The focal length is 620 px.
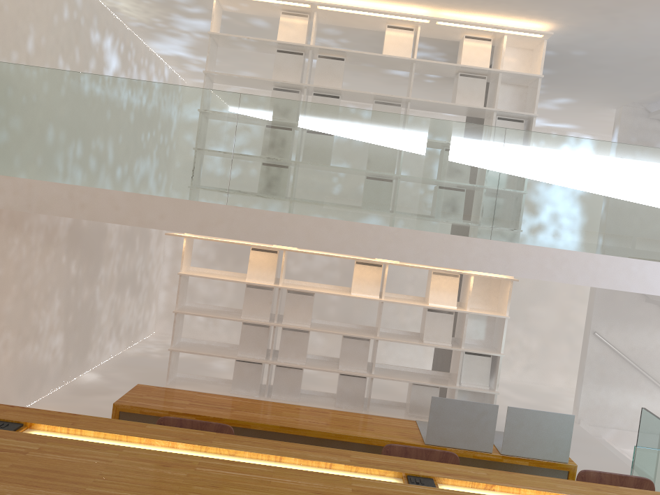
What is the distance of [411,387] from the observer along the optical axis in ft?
17.9

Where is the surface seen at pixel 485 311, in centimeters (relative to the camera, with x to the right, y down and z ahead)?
(137, 56, 545)

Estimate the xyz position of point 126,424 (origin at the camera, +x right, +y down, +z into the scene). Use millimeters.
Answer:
(-738, 640, 2250)

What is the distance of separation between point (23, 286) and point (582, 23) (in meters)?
5.15

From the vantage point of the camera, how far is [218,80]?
5476 mm

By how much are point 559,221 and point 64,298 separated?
4.70 m

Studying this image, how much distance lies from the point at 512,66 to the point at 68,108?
12.2ft

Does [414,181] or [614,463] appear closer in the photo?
[414,181]

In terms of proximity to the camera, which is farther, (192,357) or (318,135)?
(192,357)

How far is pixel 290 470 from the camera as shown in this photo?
2.03 meters

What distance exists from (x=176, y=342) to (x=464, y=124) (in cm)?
313

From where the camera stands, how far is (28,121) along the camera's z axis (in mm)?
4235

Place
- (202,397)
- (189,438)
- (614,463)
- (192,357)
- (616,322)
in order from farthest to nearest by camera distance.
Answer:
(192,357)
(616,322)
(614,463)
(202,397)
(189,438)

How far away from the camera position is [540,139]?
4.19 metres

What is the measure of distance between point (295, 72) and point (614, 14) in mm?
2571

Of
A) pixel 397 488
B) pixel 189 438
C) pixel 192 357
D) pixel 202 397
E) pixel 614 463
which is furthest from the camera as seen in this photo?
pixel 192 357

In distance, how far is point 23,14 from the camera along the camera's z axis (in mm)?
4755

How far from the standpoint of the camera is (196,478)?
1880 mm

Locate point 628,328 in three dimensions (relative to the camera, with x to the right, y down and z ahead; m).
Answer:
(3.62, 0.98, 7.51)

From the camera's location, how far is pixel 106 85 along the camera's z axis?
4.22 meters

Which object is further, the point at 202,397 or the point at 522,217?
the point at 202,397

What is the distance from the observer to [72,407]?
19.1ft

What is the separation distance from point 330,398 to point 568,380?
5.34 metres
